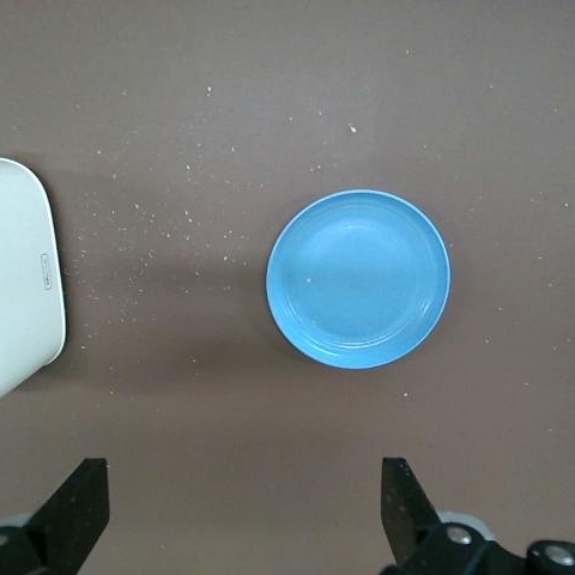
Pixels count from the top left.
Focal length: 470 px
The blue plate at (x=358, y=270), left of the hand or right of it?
right

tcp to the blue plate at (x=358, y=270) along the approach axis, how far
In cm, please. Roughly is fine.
36

